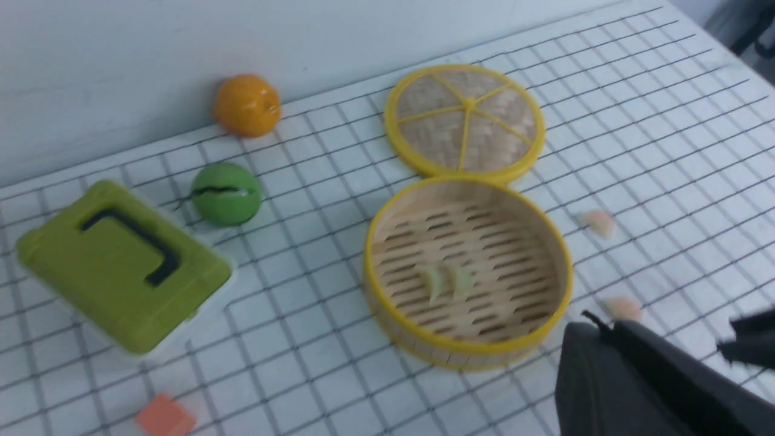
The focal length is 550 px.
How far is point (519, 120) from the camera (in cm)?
75.2
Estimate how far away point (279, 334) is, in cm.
58.9
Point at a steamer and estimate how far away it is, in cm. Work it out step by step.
Location: (464, 350)
Edges: (381, 208), (545, 337)
Apparent span = √((545 - 381)² + (337 - 208)²) = 209 px
True span ≈ 21.6 cm
Depth = focal length × true span / apparent span = 550 × 21.6 / 209 = 56.8 cm
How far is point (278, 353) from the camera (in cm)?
57.7
